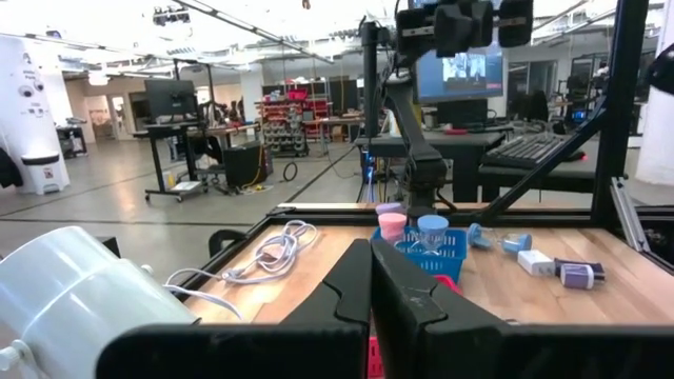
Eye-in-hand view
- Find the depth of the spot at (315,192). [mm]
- 3891 mm
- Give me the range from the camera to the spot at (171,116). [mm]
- 3796 mm
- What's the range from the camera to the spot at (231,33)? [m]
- 5.02 m
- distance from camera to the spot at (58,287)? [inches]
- 11 in
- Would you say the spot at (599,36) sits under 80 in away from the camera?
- nope
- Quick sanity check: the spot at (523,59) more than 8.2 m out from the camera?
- nope
